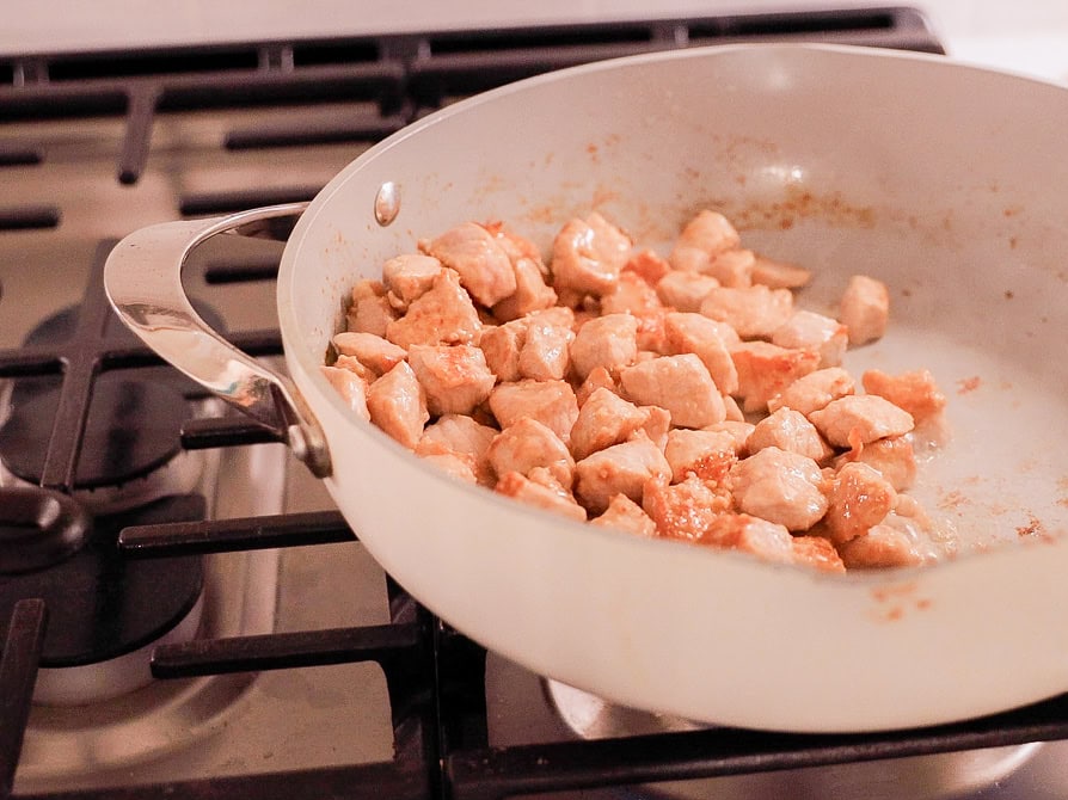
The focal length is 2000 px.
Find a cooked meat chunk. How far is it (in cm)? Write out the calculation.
Location: (779, 487)
Edges: (732, 471), (826, 505)
Apparent size = sqrt((826 - 732)^2 + (505 - 471)^2) = 100 px
True size: about 2.8 cm
Distance = focal length * true size / apparent size = 2000 * 2.8 / 100 = 56.0 cm
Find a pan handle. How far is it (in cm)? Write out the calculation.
Location: (196, 340)
Edges: (134, 234), (323, 475)
Apparent size = sqrt((323 - 134)^2 + (475 - 234)^2) = 306 px
True size: about 7.5 cm
Distance = focal length * true size / apparent size = 2000 * 7.5 / 306 = 49.0 cm
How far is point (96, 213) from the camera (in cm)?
72.5
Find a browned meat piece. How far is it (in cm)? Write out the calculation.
Location: (675, 389)
Edges: (624, 370), (725, 411)
Apparent size = sqrt((725 - 624)^2 + (411 - 370)^2) = 109 px
True size: about 3.3 cm
Distance = focal length * true size / apparent size = 2000 * 3.3 / 109 = 60.6 cm
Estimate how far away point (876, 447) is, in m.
0.593
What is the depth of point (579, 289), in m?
0.649
